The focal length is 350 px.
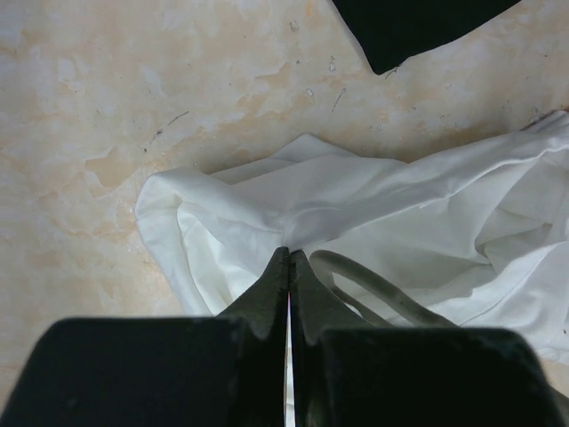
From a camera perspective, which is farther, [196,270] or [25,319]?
[25,319]

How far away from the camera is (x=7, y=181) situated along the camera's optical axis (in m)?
0.282

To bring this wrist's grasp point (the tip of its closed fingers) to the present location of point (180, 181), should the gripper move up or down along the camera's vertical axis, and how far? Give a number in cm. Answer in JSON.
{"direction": "up", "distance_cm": 3.8}

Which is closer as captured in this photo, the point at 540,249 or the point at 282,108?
the point at 540,249

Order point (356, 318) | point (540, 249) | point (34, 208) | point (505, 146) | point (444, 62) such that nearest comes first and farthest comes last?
point (356, 318) → point (540, 249) → point (505, 146) → point (444, 62) → point (34, 208)

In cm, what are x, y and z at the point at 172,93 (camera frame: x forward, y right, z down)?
(26.3, -8.9, -9.2)

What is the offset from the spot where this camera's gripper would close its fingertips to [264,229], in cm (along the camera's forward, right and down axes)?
(2.3, -1.3, -1.1)

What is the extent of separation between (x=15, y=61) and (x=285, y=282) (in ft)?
0.970

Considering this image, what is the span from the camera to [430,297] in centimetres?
19.9

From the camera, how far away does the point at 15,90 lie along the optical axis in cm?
26.8

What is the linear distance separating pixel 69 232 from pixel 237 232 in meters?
0.189

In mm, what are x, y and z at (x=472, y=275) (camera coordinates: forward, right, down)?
(201, 107, 36)

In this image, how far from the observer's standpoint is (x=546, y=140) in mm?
213

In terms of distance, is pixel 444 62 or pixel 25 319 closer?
pixel 444 62

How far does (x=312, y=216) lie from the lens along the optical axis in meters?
0.171

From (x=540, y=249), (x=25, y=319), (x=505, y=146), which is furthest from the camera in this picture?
(x=25, y=319)

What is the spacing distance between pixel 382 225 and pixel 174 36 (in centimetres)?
20.3

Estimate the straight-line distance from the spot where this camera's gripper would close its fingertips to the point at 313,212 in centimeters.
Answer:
3.3

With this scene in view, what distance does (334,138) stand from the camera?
264 mm

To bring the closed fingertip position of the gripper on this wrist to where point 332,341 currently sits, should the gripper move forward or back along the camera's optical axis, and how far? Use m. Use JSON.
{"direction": "back", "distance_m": 0.116}

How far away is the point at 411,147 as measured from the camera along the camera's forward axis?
26.3 centimetres

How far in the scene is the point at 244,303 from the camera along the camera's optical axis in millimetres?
90

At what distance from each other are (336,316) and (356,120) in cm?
20.7

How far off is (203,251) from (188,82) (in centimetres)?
13.0

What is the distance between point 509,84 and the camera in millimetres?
251

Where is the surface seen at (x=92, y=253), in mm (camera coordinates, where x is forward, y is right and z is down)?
(291, -167, 33)

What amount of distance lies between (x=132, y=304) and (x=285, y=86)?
0.222 metres
